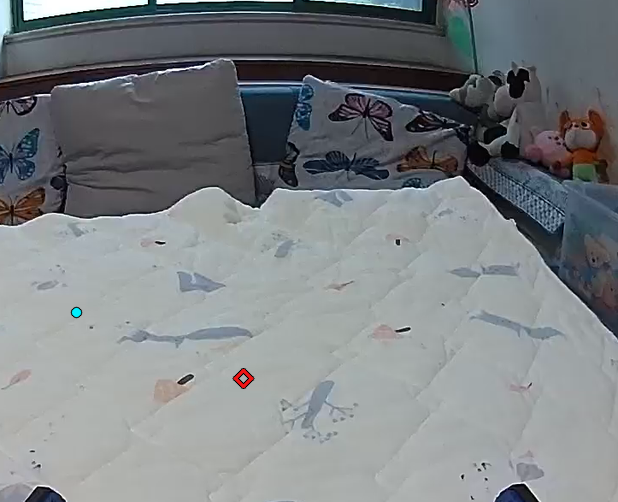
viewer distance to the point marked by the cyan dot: 42.5 centimetres.
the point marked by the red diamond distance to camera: 35.6 centimetres.
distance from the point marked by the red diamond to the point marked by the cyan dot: 17.6 centimetres.
